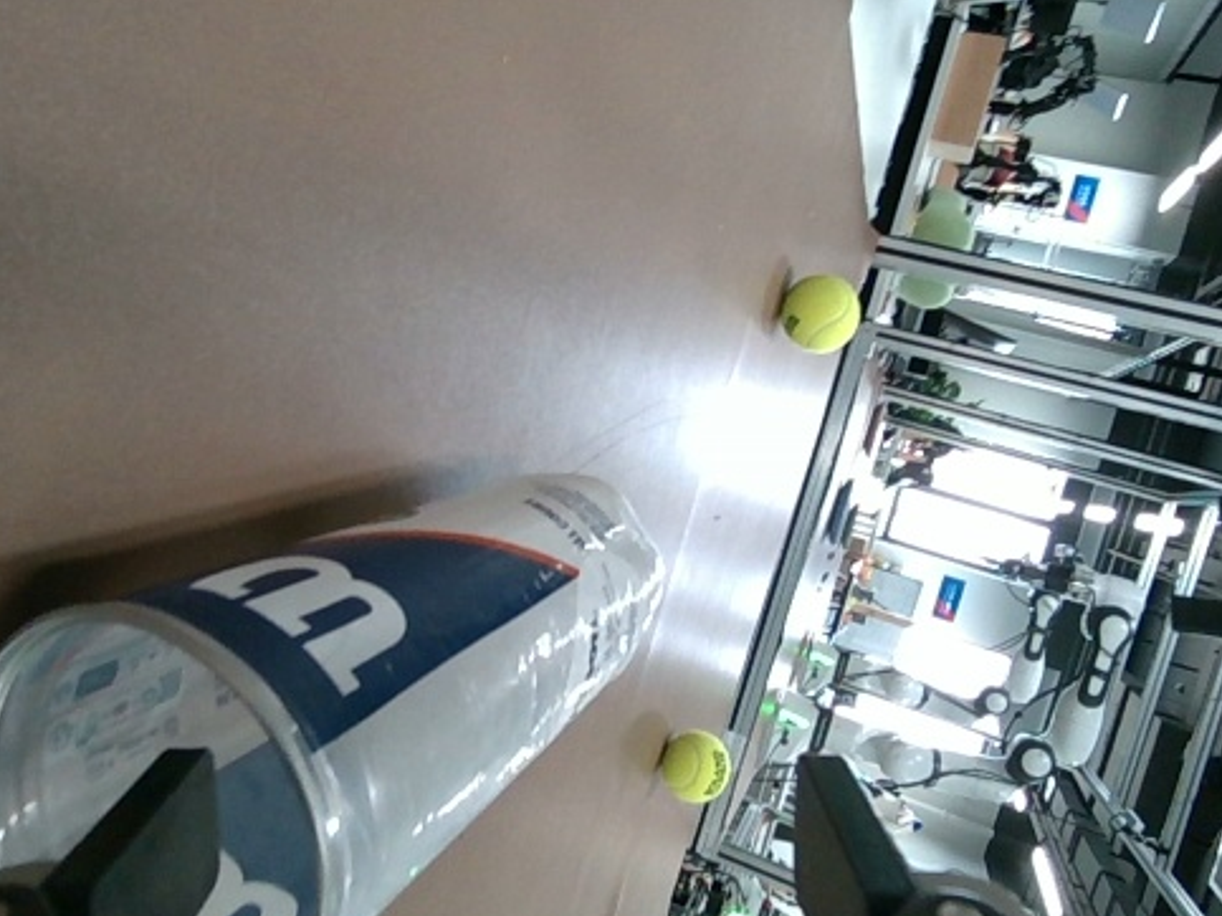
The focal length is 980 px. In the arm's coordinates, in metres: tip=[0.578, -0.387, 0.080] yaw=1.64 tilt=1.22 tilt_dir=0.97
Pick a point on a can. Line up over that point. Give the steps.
Can: pixel (370, 679)
Spot straight below the gripper: (380, 755)
Error right in the picture ≈ 0.010 m
Error up in the picture ≈ 0.005 m
Picture right, in the arm's axes = (cos(yaw), sin(yaw)) = (cos(1.64), sin(1.64)) = (-0.069, 0.998)
Picture up, in the arm's axes = (-sin(yaw), cos(yaw)) = (-0.998, -0.069)
Move = error right · picture right + error up · picture up = 0.010 · (-0.069, 0.998) + 0.005 · (-0.998, -0.069) = (-0.006, 0.010) m
Target = tip + move = (0.578, -0.387) + (-0.006, 0.010) = (0.572, -0.377) m
Length of the move = √((-0.006)² + 0.010²) = 0.012 m
Lined up before moving (within 0.02 m)? 0.012 < 0.02, so yes
